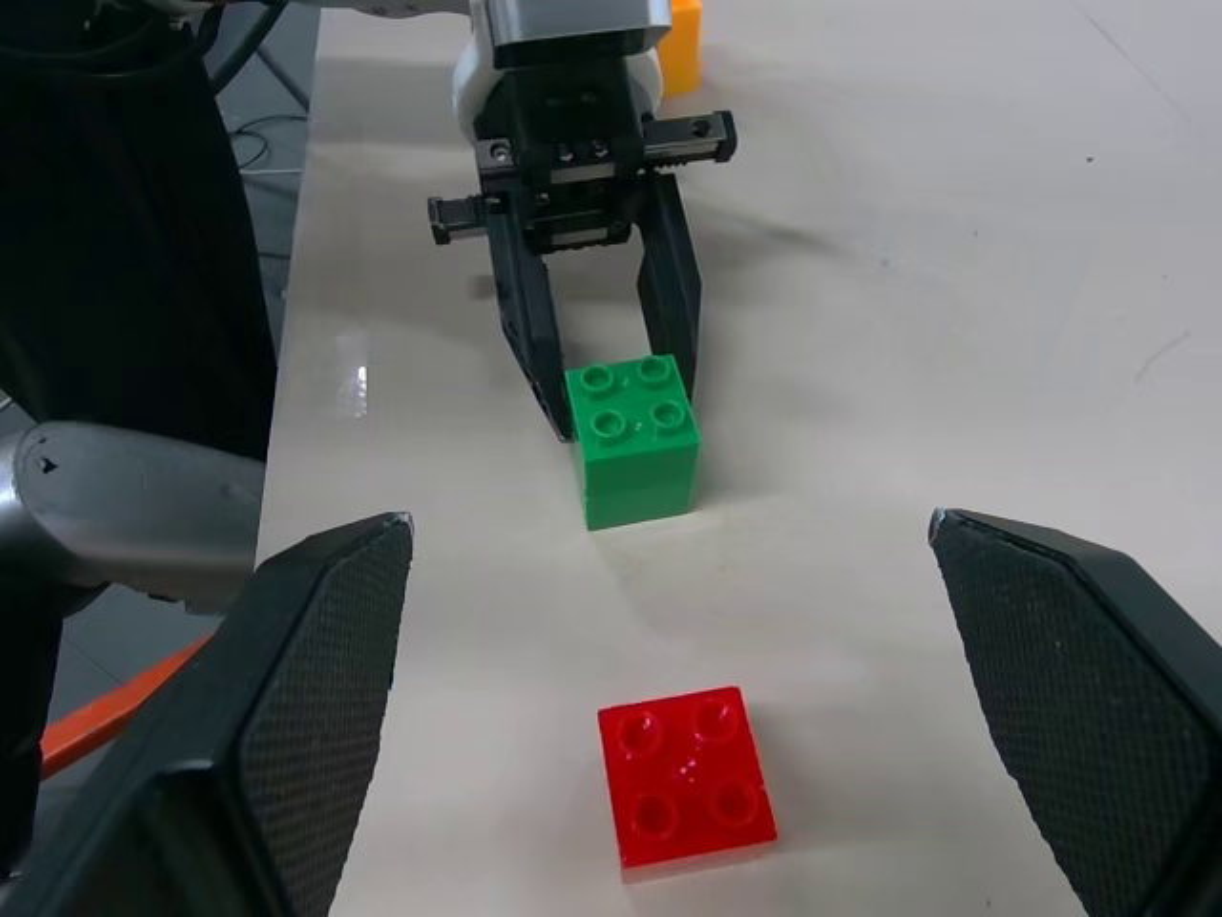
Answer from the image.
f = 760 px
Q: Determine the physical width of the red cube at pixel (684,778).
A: Around 2.8 cm
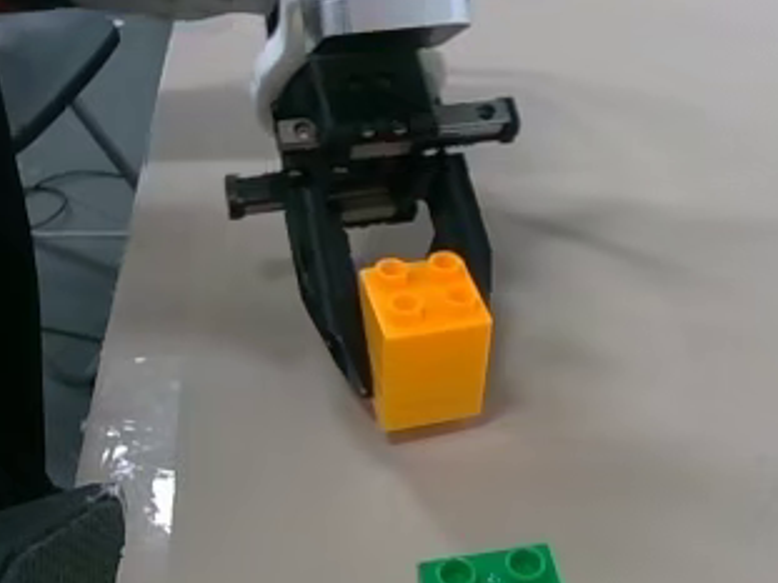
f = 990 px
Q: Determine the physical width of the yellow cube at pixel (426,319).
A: Around 3.4 cm
